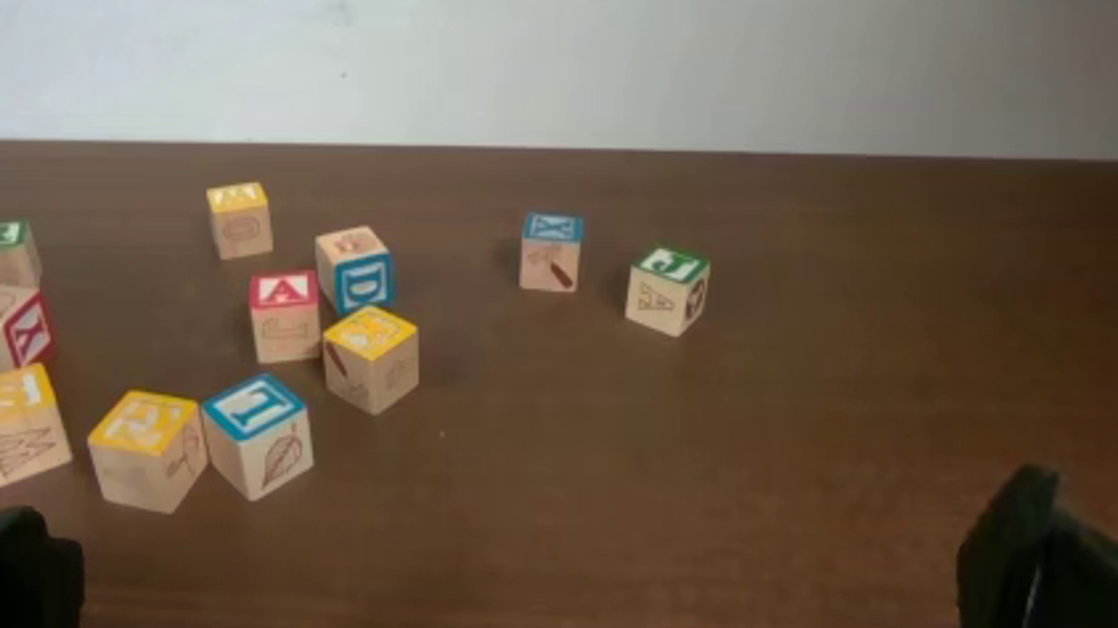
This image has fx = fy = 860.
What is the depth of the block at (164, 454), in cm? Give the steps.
Actual size: about 4.4 cm
Edge pixels: (88, 439), (208, 463)
Size in pixels = sqrt((208 - 88)^2 + (463 - 439)^2) = 122 px
Depth = focal length * actual size / size in pixels = 860 * 4.4 / 122 = 31.0 cm
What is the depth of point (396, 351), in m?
0.369
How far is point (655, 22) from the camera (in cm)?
59.7
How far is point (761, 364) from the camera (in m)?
0.411
